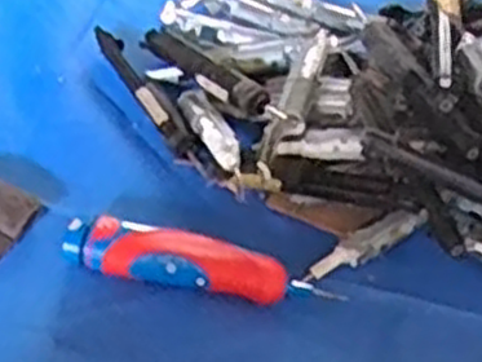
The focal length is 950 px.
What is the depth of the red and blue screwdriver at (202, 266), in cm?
54.3
